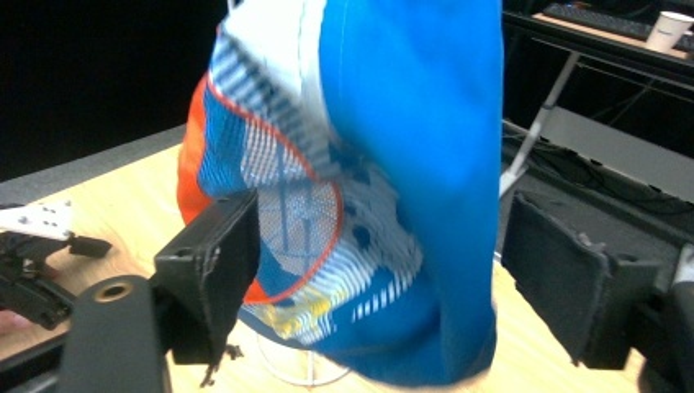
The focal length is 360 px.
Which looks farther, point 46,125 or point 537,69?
point 537,69

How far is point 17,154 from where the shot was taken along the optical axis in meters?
1.308

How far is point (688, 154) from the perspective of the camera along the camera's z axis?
4.571ft

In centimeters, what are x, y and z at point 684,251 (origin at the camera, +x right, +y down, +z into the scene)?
(136.7, 22.3, 142.8)

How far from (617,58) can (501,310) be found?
738 millimetres

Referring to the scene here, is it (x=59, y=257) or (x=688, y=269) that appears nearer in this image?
(x=59, y=257)

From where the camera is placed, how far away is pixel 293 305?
0.475 ft

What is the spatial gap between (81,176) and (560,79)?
194.5cm

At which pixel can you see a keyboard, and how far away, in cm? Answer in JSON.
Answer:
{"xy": [598, 20], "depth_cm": 113.0}

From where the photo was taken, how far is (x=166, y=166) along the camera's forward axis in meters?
0.622

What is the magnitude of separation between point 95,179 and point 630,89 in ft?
6.023

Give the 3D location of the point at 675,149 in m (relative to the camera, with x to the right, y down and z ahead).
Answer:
(1.314, -0.185, 1.413)

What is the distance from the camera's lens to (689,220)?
5.244ft

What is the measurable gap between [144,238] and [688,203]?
2.247m

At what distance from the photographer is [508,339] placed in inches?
17.43

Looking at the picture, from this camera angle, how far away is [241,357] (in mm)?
393

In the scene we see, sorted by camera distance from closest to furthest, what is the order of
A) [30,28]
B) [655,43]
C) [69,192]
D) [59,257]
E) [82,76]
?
[59,257], [69,192], [655,43], [30,28], [82,76]

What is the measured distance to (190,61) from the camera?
5.182 ft
